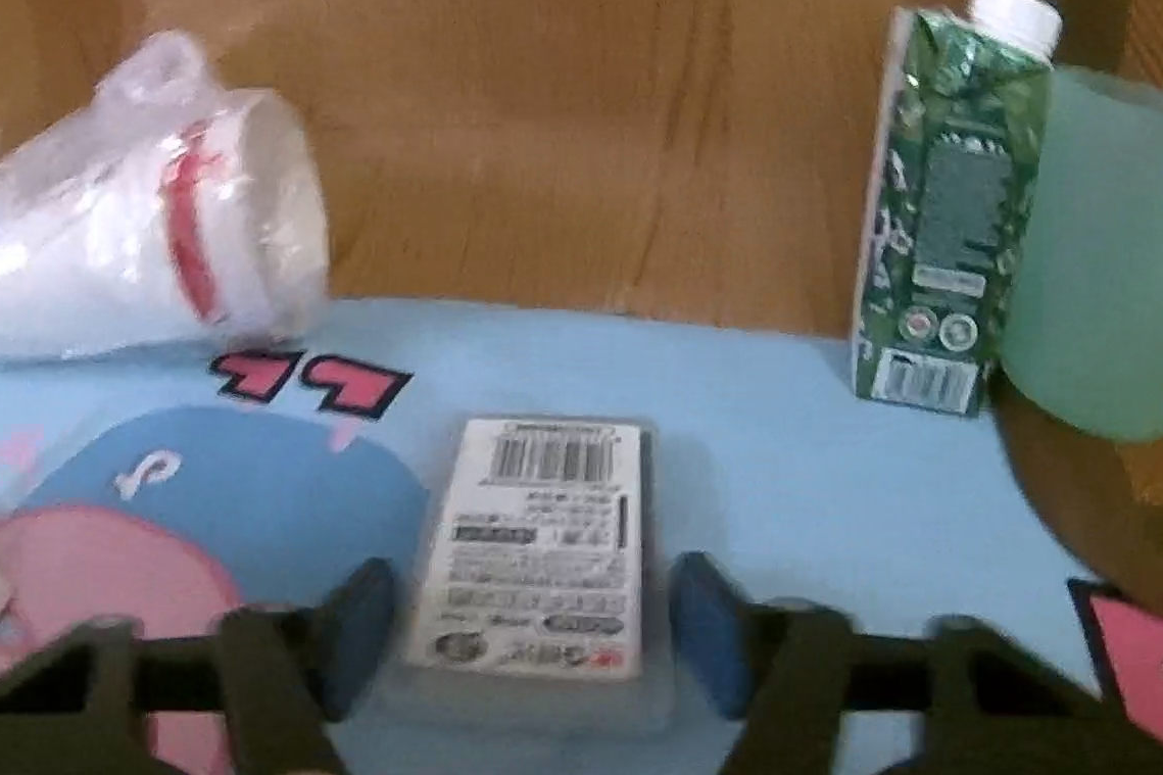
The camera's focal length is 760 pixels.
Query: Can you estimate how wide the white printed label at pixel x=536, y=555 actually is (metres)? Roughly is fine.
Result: 0.05 metres
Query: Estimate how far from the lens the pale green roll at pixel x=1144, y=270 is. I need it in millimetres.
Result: 168 millimetres
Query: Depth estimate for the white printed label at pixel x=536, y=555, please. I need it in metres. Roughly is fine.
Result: 0.16 metres
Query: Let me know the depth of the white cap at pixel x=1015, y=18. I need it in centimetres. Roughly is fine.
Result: 16 centimetres
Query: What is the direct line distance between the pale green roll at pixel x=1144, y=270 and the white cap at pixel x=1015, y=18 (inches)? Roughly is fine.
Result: 3 inches
